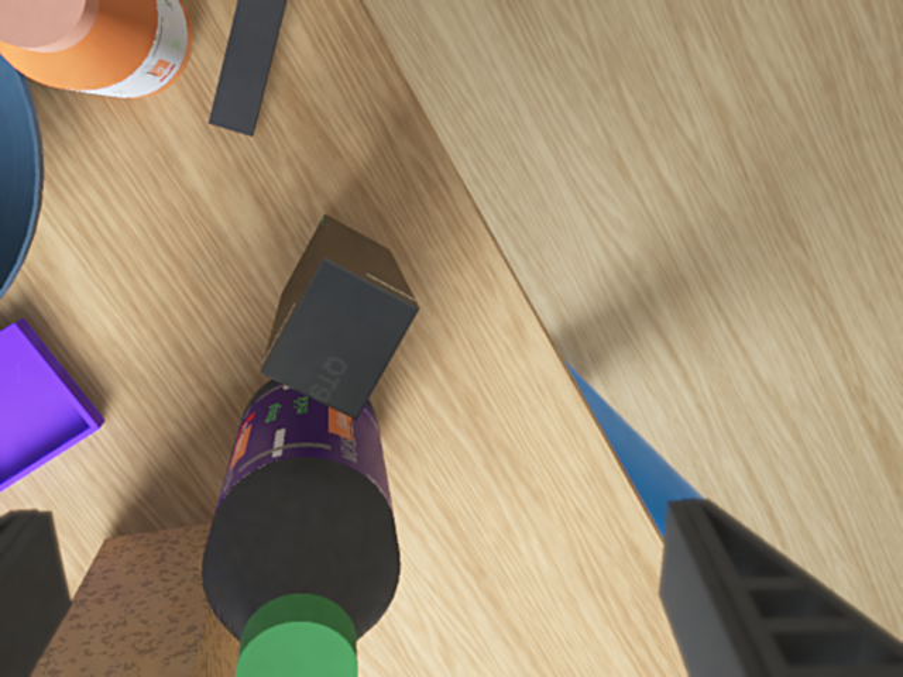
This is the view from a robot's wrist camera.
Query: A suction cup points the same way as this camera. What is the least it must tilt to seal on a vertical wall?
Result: approximately 74°
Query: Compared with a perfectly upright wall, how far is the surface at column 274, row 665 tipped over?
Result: approximately 90°
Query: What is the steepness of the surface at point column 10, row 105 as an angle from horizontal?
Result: approximately 48°
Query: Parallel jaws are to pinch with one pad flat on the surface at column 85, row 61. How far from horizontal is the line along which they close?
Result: approximately 24°
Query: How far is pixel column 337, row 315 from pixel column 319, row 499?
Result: approximately 54 millimetres
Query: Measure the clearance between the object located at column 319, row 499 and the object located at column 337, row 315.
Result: approximately 21 millimetres
